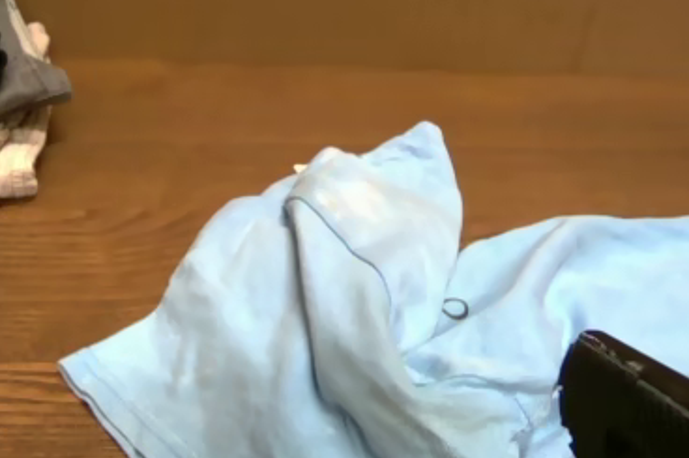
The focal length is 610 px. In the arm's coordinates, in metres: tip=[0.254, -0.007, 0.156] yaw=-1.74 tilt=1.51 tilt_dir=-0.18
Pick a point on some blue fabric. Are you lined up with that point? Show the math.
Blue fabric: at (195, 395)
Going straight down, the gripper lands: below the image
Gap right in the image: about -0.025 m
Gap up in the image: about 0.113 m
Image right, in the arm's axes = (cos(yaw), sin(yaw)) = (cos(-1.74), sin(-1.74)) = (-0.168, -0.986)
Image up, in the arm's axes = (-sin(yaw), cos(yaw)) = (0.986, -0.168)
Move = gap right * image right + gap up * image up = -0.025 * (-0.168, -0.986) + 0.113 * (0.986, -0.168) = (0.116, 0.006) m
New position = tip + move = (0.254, -0.007) + (0.116, 0.006) = (0.370, -0.001) m
Length of the move = sqrt(0.116^2 + 0.006^2) = 0.116 m
Lined up (within 0.02 m)? 0.116 >= 0.02, so no
